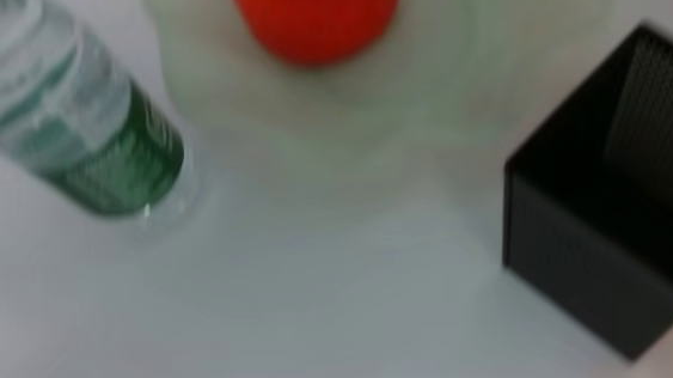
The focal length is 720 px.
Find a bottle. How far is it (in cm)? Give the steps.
Position in the image: (80, 126)
Endpoints: (36, 175), (115, 60)
Size in the image = √((115 - 36)² + (175 - 60)²) = 140 px
Real size ≈ 5.5 cm
Distance from the camera = focal length · real size / size in the image = 720 · 5.5 / 140 = 28.3 cm
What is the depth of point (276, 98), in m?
0.374
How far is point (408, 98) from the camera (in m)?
0.369
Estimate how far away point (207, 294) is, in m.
0.346
